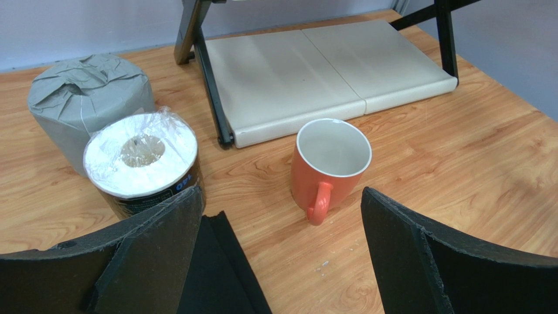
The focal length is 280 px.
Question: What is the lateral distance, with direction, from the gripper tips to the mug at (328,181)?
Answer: Right: 4.5 centimeters.

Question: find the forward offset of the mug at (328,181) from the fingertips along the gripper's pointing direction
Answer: 8.5 centimeters.

